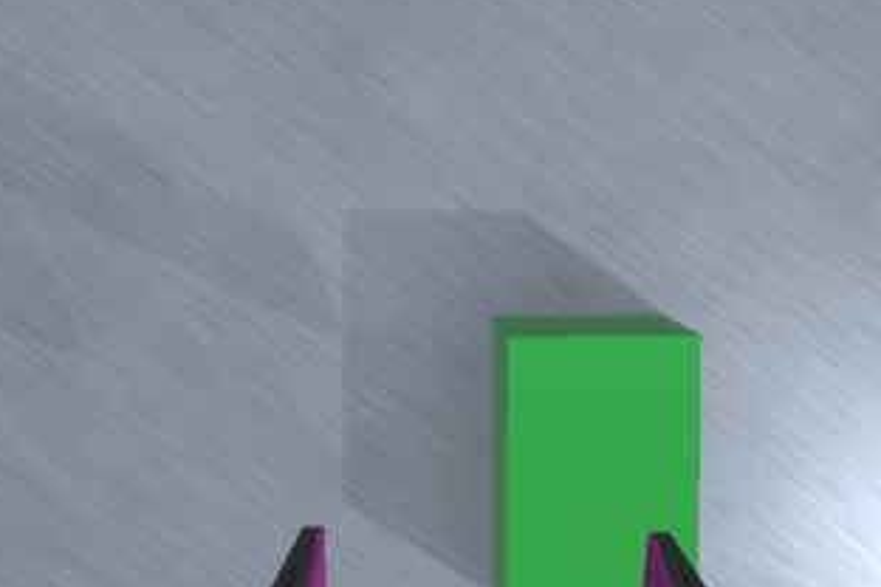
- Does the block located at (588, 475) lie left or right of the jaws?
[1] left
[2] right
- [2] right
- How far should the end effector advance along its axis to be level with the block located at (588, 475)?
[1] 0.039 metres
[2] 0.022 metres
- [2] 0.022 metres
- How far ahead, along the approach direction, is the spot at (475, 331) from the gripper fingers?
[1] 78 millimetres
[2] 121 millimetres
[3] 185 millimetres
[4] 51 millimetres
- [4] 51 millimetres
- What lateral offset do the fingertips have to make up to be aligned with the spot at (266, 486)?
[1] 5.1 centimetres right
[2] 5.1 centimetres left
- [2] 5.1 centimetres left
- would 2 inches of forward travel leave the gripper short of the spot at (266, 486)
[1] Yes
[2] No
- [2] No
